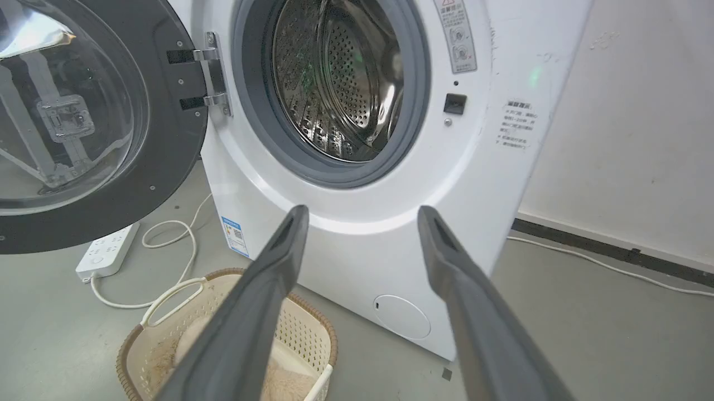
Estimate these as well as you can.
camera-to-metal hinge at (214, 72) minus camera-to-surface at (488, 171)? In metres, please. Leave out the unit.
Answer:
0.161
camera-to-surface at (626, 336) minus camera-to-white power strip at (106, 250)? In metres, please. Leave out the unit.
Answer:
-0.167
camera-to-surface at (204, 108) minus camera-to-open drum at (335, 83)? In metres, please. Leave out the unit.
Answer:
-0.230
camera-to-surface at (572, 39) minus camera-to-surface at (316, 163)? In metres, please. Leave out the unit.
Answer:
-0.284
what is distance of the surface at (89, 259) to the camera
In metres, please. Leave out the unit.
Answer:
0.709
